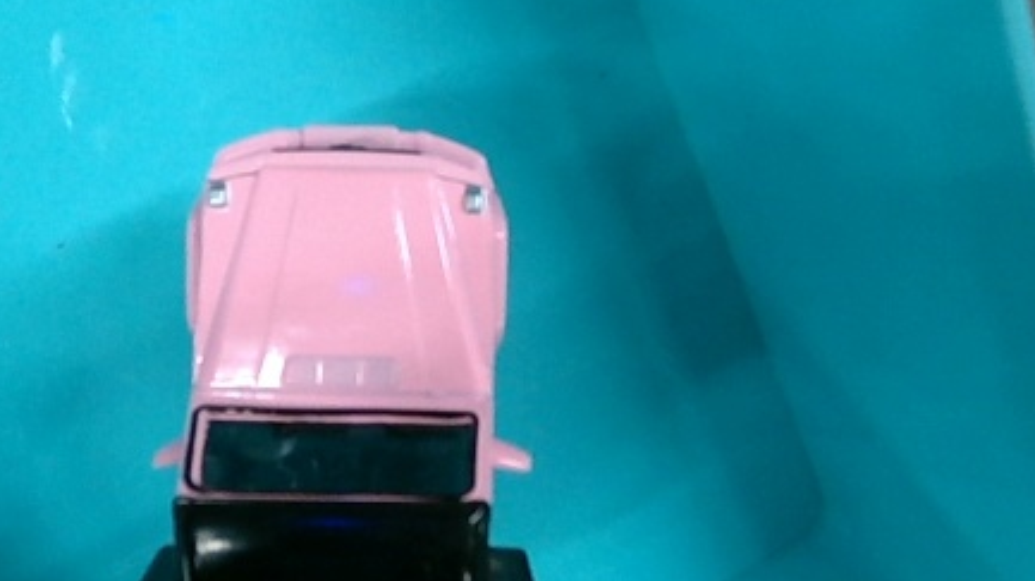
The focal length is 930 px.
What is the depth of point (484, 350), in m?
0.140
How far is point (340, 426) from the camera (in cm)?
13.5
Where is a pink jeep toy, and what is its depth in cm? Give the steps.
Position in the image: (345, 245)
Endpoints: (344, 127), (344, 498)
Size in pixels = 498 - 127 = 371 px
True size ≈ 5.7 cm
Distance = focal length · true size / size in pixels = 930 · 5.7 / 371 = 14.3 cm
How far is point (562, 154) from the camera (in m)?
0.229
